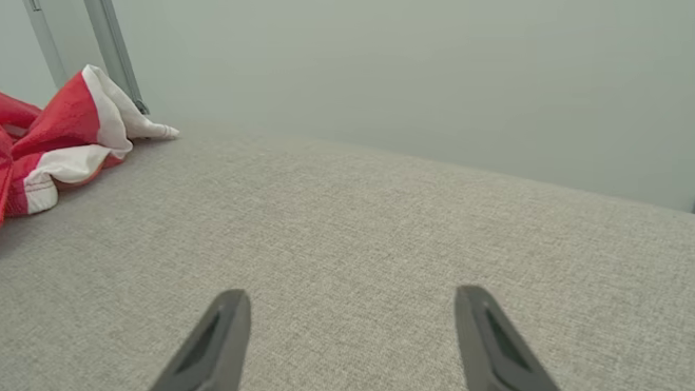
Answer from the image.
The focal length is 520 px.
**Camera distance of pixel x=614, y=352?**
About 7.4 inches

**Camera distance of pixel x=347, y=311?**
About 8.6 inches

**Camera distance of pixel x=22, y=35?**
About 31.6 inches

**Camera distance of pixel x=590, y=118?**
About 22.3 inches

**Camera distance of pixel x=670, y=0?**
About 19.6 inches

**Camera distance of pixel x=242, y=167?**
About 14.5 inches

